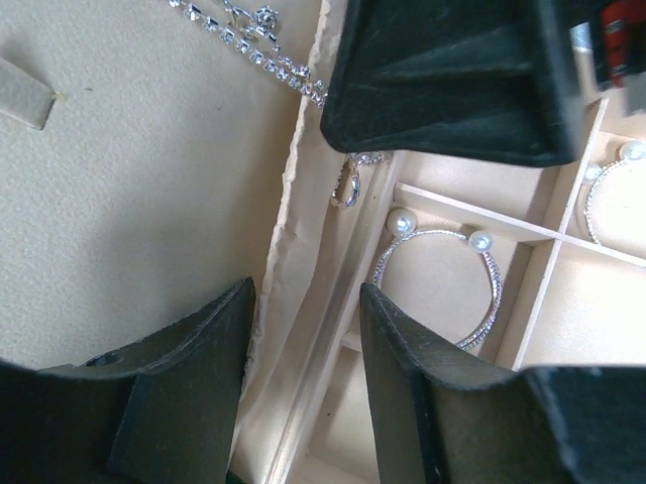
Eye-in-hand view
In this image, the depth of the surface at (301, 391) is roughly 7 inches.
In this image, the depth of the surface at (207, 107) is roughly 4 inches.
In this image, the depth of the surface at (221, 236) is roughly 5 inches.
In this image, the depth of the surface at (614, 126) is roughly 8 inches.
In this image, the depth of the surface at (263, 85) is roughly 5 inches.
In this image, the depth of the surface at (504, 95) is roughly 4 inches.
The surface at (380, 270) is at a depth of 9 inches.
